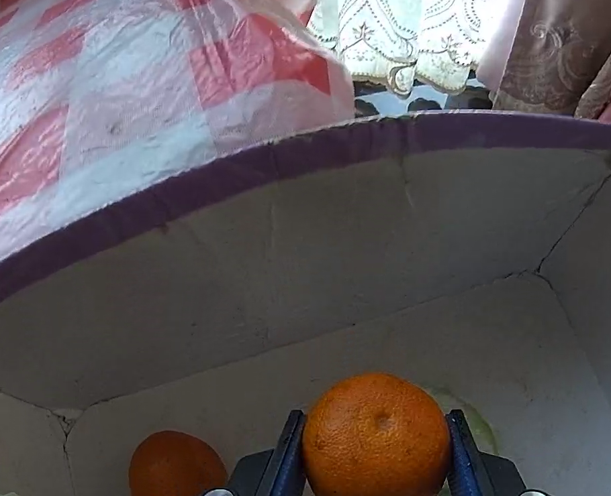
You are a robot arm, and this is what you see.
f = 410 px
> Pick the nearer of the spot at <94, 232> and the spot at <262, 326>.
spot at <94, 232>
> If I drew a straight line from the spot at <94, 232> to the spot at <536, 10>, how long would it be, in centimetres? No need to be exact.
94
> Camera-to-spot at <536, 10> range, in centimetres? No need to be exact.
68
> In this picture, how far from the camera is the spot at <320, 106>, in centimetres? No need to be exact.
14
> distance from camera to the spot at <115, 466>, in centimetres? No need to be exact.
17
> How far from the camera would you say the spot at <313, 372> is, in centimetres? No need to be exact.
19
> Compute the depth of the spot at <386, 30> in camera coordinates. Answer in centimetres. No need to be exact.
88
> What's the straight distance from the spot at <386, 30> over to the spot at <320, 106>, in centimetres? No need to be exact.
90
